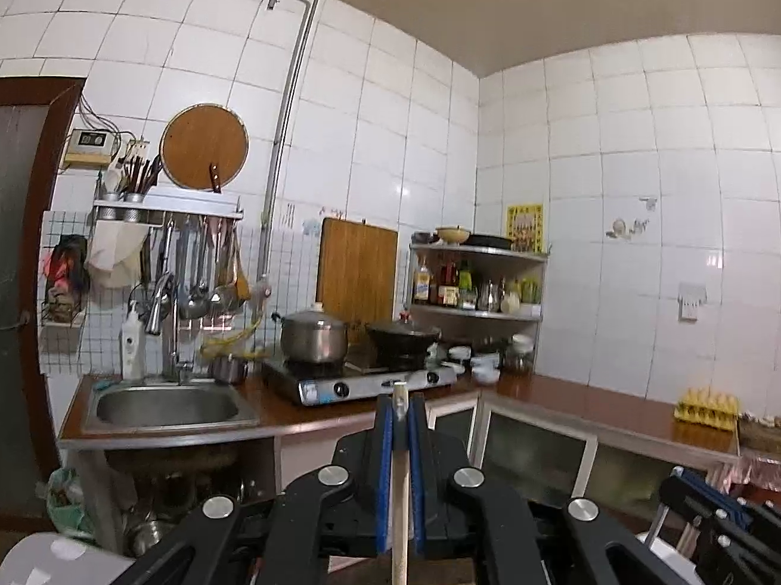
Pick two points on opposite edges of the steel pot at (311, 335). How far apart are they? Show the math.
Real size ≈ 24.1 cm
Opposite edges: (280, 342), (346, 329)
Size in the image = √((346 - 280)² + (342 - 329)²) = 67 px
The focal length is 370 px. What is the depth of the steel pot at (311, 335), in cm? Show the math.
Depth = focal length · real size / size in the image = 370 · 24.1 / 67 = 133.1 cm
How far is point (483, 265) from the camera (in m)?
2.024
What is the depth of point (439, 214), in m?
2.111
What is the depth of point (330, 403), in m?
1.188
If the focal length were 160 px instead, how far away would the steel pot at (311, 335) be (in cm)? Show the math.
Depth = focal length · real size / size in the image = 160 · 24.1 / 67 = 57.6 cm
